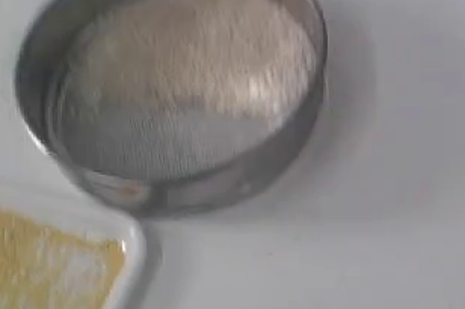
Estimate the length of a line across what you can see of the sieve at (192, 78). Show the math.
Actual span ≈ 21.0 cm
Opposite edges: (15, 78), (322, 78)
Span in the image = 322 - 15 = 307 px
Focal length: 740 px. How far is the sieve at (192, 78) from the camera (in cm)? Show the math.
Distance = focal length × actual span / span in the image = 740 × 21.0 / 307 = 50.6 cm
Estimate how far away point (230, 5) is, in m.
0.563
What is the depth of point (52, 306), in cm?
45.8
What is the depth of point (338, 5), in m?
0.576
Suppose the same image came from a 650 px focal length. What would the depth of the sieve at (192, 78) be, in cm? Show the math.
Distance = focal length × actual span / span in the image = 650 × 21.0 / 307 = 44.5 cm
